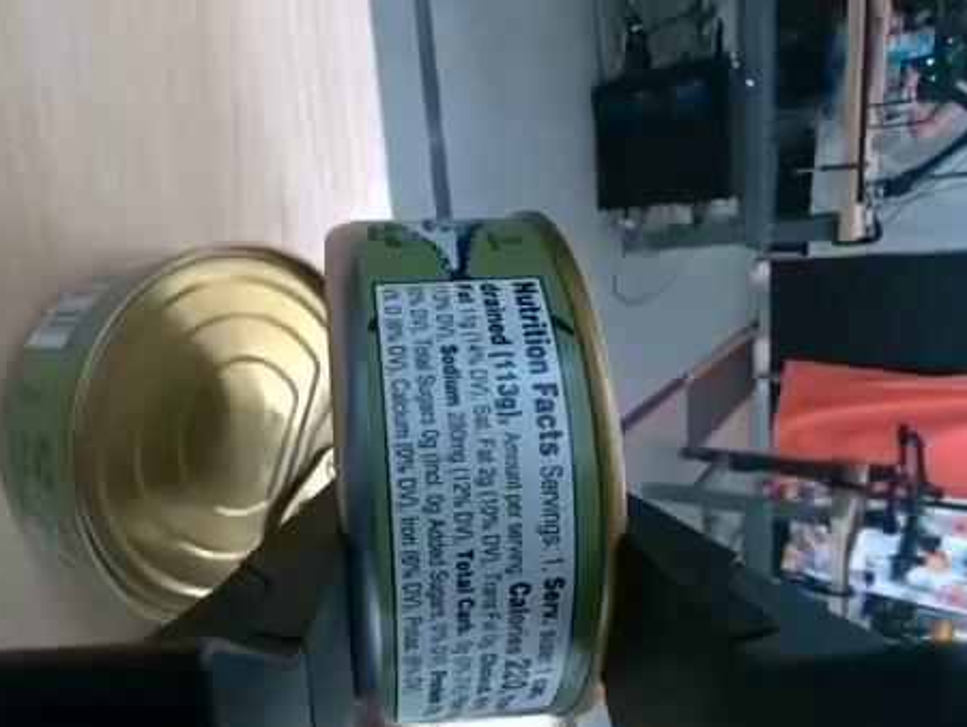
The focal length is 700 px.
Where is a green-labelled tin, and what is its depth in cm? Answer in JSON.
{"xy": [454, 465], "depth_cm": 8.2}
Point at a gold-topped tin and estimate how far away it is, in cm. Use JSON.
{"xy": [155, 431], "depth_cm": 13.9}
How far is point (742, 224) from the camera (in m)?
2.907
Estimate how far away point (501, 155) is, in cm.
230.6
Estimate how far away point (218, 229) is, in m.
0.189
